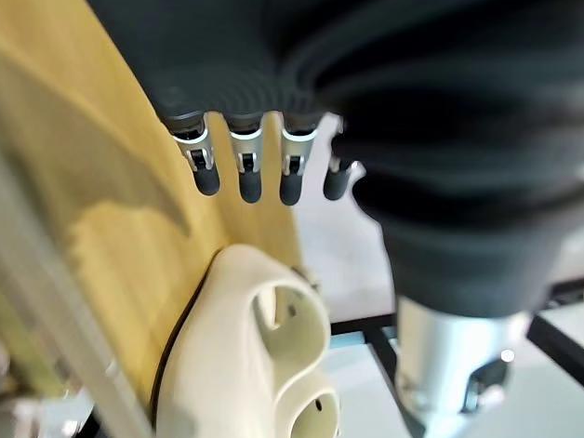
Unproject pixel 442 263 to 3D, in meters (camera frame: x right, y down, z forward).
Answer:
(0.032, 0.010, 0.061)

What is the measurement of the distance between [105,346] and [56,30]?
13.6cm

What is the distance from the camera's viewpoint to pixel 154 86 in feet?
0.23

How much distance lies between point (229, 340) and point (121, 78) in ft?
0.54

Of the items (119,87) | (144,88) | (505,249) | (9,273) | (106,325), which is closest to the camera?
(505,249)

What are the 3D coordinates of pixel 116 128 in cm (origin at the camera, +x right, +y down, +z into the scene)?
(-9.2, -4.7, 15.7)

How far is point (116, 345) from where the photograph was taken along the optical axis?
5.38 inches

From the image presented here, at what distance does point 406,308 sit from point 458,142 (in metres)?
0.05

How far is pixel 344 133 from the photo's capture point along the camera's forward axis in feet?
0.23

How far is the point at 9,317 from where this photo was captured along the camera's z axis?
0.35 m

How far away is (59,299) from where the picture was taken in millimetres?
111

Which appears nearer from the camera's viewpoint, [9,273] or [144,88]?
[144,88]

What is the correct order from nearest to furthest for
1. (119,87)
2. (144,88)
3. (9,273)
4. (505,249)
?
(505,249) → (144,88) → (9,273) → (119,87)

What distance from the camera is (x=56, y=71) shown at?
0.12 metres

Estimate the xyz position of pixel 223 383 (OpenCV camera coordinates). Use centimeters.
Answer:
(-4.0, 9.5, 16.1)

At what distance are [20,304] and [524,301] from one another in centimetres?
15.8

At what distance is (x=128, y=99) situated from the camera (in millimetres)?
169

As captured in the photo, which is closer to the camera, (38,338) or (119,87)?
(38,338)

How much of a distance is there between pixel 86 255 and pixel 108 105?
0.08 meters

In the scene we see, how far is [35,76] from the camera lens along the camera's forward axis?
4.42 inches

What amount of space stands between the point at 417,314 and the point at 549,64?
0.203ft

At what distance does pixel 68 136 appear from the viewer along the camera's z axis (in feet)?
0.41

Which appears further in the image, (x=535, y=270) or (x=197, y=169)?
(x=197, y=169)
